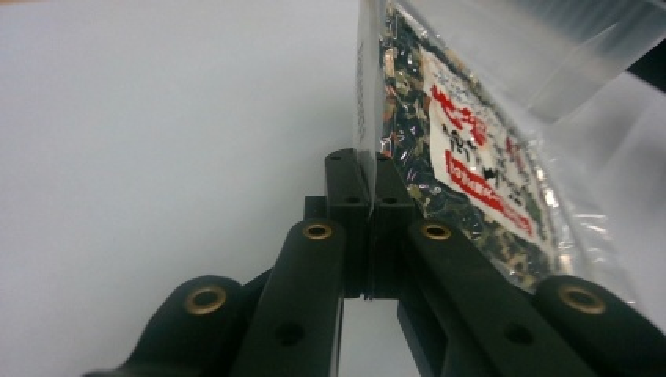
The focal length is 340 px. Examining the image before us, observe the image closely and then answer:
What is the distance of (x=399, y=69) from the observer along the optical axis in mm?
155

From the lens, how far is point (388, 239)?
8.3cm

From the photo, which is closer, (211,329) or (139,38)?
(211,329)

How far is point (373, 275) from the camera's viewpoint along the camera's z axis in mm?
87

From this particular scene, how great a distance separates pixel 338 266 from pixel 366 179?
0.125 ft

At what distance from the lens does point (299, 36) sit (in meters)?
0.306

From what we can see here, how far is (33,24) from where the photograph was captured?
235mm

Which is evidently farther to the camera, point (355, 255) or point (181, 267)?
point (181, 267)

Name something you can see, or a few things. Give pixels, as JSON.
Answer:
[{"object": "packet", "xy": [464, 148]}]

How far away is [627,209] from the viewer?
27.6 cm

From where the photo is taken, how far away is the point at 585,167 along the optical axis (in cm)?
29.6

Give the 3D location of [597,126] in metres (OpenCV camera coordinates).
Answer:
(0.268, -0.063, 0.343)

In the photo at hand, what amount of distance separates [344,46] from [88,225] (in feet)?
0.815

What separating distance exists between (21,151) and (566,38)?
406mm

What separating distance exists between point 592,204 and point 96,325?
1.096 feet

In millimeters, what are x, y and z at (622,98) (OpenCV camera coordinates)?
(338, -106, 395)

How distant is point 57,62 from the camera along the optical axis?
22.0 centimetres

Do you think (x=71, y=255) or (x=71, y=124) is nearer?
(x=71, y=255)
